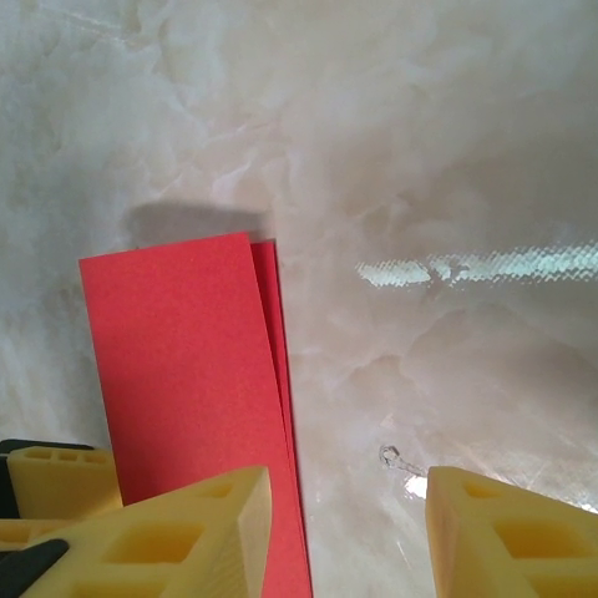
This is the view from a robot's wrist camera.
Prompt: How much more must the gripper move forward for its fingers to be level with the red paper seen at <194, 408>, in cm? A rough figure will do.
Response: 7

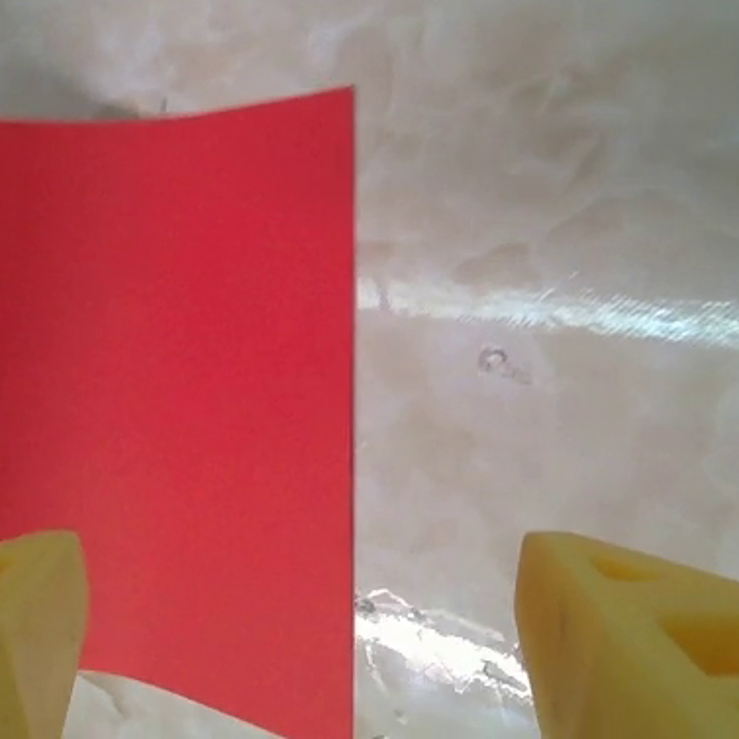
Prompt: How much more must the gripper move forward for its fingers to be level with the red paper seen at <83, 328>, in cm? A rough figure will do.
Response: 16

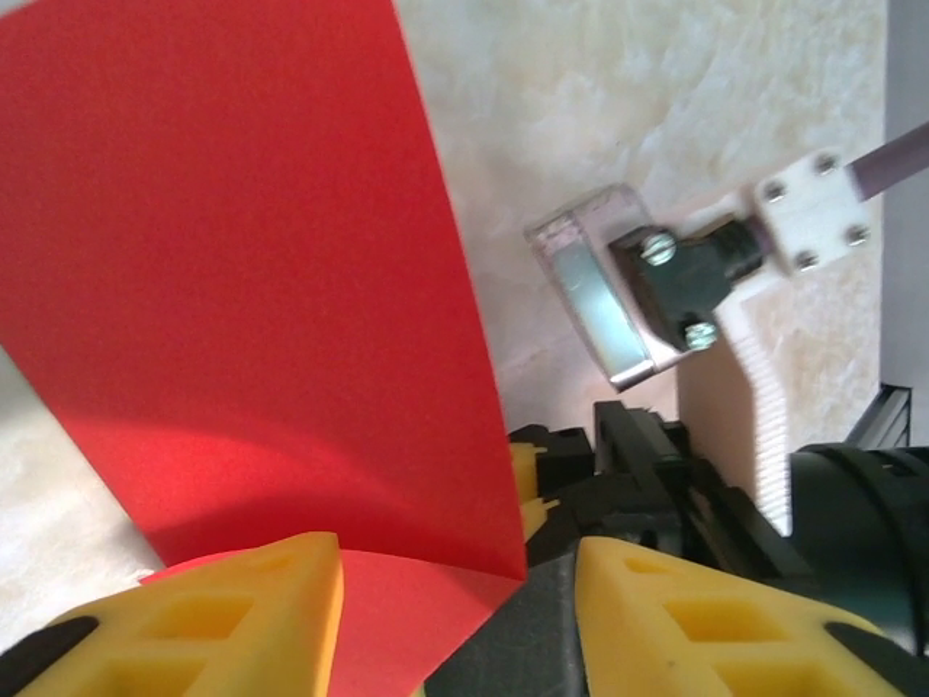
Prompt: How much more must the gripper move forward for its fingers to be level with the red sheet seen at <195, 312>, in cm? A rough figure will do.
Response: 4

